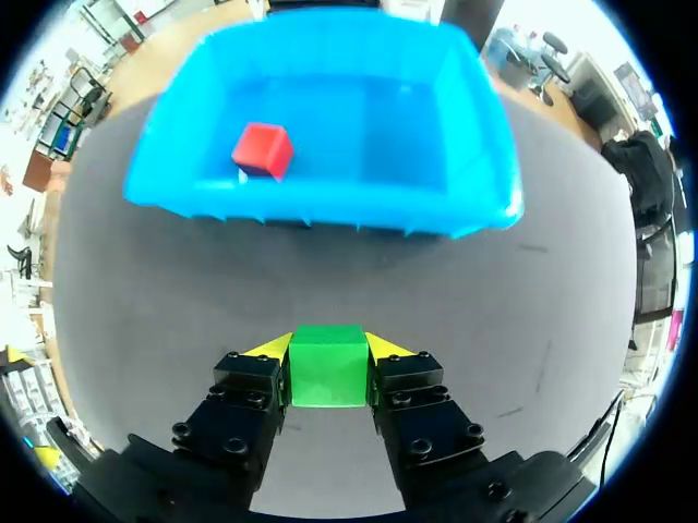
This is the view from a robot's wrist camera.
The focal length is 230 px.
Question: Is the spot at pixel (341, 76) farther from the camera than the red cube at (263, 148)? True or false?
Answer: true

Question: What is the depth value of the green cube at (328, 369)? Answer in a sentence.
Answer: The green cube at (328, 369) has a depth from the camera of 8.7cm.

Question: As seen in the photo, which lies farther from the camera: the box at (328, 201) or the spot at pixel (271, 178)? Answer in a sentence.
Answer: Between the box at (328, 201) and the spot at pixel (271, 178), the one lying at greater depth is the spot at pixel (271, 178).

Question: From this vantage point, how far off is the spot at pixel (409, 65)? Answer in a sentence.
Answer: Looking through the camera, the spot at pixel (409, 65) is about 14.7cm away.

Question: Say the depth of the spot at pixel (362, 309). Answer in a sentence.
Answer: The camera's distance to the spot at pixel (362, 309) comes out to 15.5cm.

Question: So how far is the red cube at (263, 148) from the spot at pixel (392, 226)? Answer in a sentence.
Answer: The direct distance between the red cube at (263, 148) and the spot at pixel (392, 226) works out to 9.9cm.

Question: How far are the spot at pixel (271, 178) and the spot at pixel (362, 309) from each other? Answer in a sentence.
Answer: Measured in 3D, the distance from the spot at pixel (271, 178) to the spot at pixel (362, 309) is 11.2cm.

